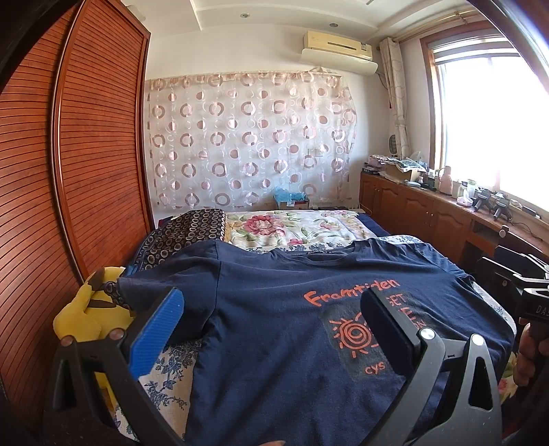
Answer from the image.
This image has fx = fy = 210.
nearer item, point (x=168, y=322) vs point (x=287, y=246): Point (x=168, y=322).
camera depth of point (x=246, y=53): 1.61 m.
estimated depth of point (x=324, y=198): 2.28 m.
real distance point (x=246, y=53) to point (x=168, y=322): 2.41 m.
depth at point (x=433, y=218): 1.26 m.
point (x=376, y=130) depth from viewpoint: 2.08 m.
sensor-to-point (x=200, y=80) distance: 1.65 m.
